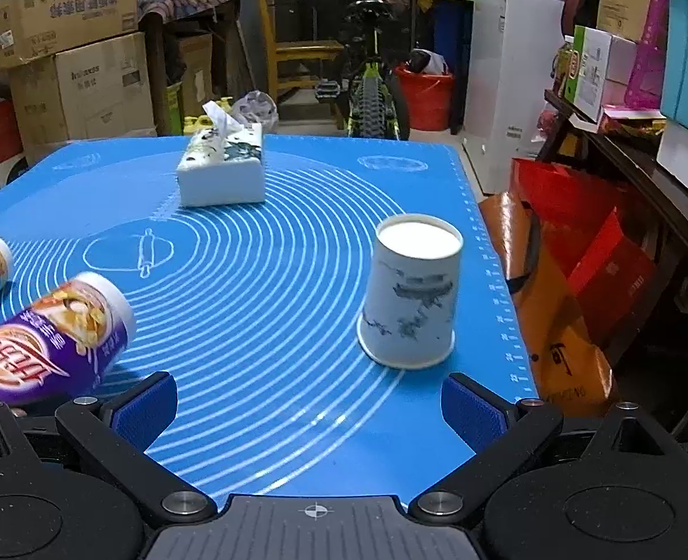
- What's the camera depth reading for the spot at x=265, y=237 in millimetres?
= 399
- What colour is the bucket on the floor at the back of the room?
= Red
- Which one is farther, camera-wise: the spot at x=364, y=143 or the spot at x=273, y=119?
= spot at x=273, y=119
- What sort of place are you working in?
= I'm at a covered table in a cluttered room with cardboard boxes and a bicycle in the background.
- As seen in the photo, which lies farther from the camera: the spot at x=59, y=170 or the mat @ x=259, y=334?
= spot at x=59, y=170
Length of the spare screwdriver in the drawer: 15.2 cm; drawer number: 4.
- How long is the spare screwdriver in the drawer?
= 15.2 cm
- The spot at x=280, y=281 and the spot at x=247, y=192: which of them is farther from the lens?
= spot at x=247, y=192
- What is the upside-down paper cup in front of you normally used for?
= It is normally used for holding a drink.
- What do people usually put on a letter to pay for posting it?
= A postage stamp
